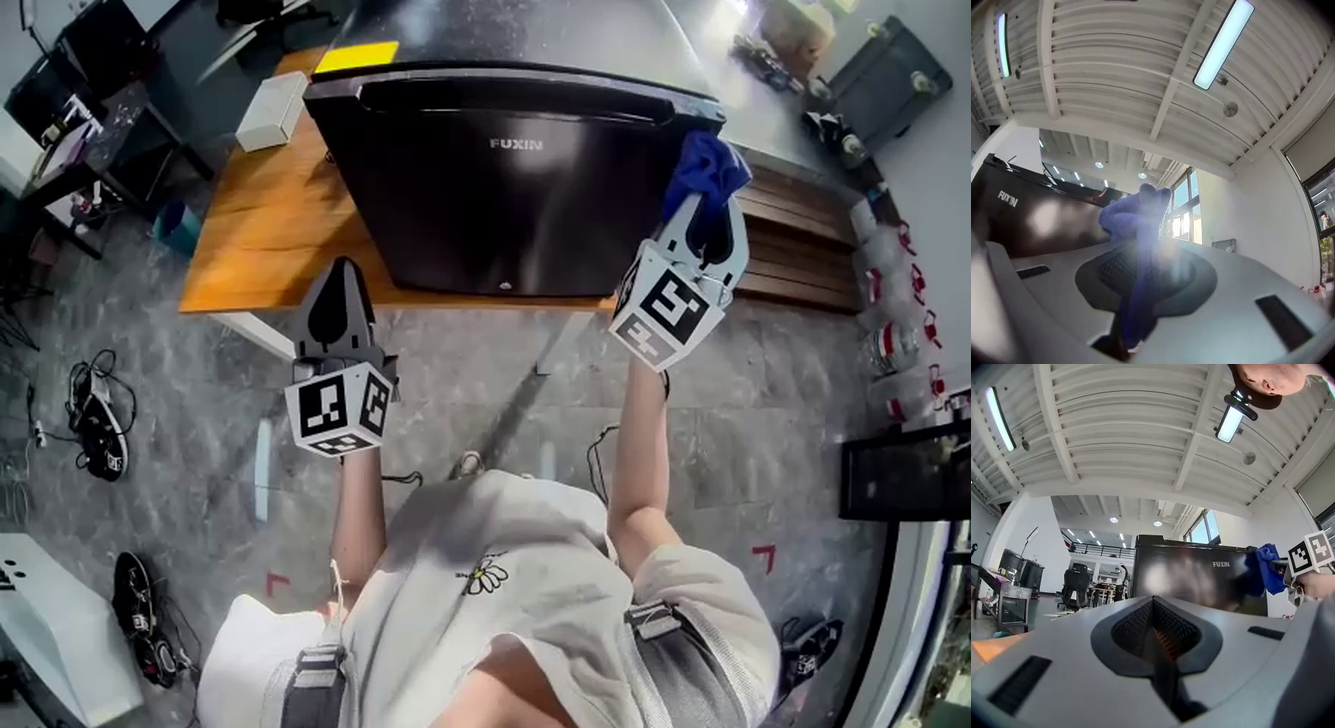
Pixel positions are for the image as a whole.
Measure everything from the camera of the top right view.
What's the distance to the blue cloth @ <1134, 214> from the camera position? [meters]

0.10 meters

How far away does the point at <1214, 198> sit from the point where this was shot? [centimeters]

255 centimeters

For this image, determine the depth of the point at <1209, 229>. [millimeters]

2427 millimeters

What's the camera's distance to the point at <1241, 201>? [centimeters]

181 centimeters

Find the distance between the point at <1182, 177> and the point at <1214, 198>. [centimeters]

306 centimeters

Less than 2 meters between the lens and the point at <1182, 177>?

no

